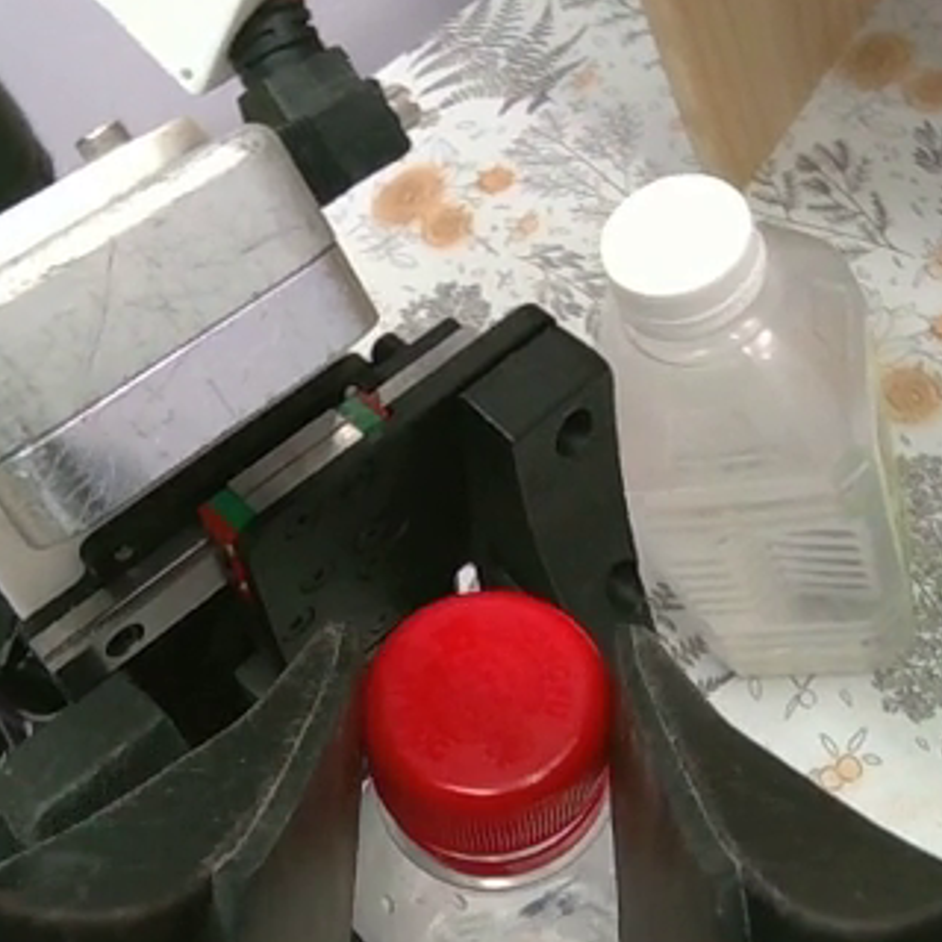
Input: Is the white cap @ (684, 254) thinner than 9 centimeters in width?
Output: yes
Input: From the opaque white bottle @ (734, 322) to the white cap @ (684, 254): what is the 3D move in camera-relative left/right, up/down and forward/back?
Output: left 1.4 centimeters, then up 1.6 centimeters, then back 0.7 centimeters
